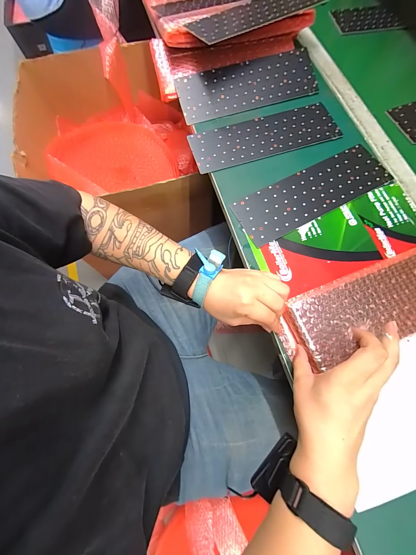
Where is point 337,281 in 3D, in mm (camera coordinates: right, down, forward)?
(187, 6, 344)

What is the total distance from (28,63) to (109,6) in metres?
0.430

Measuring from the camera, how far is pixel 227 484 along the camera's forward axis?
0.376 meters

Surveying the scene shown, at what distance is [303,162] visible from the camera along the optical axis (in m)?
0.435

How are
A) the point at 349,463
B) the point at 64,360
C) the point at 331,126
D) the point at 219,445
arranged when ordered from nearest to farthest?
the point at 64,360
the point at 349,463
the point at 219,445
the point at 331,126

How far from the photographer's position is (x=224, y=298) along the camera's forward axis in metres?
0.304

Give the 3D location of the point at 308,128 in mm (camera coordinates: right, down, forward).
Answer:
(194, -288, 460)

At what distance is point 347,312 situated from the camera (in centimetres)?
32.5

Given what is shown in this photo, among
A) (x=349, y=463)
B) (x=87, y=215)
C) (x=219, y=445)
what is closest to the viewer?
(x=349, y=463)

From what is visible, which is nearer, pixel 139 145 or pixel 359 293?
pixel 359 293

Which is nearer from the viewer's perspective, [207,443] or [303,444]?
[303,444]

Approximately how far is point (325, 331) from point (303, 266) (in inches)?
4.20

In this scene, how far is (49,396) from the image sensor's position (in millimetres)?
167

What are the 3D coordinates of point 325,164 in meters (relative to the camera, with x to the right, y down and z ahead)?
(0.213, -0.205, 0.433)

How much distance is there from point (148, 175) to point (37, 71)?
1.568 ft

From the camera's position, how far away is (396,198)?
41.1 centimetres

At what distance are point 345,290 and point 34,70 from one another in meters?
1.119

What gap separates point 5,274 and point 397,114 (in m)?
0.707

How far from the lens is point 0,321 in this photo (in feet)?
0.566

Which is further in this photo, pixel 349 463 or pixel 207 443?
pixel 207 443

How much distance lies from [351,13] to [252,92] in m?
0.418

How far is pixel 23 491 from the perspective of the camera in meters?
0.136

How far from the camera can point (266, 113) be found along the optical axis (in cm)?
47.7
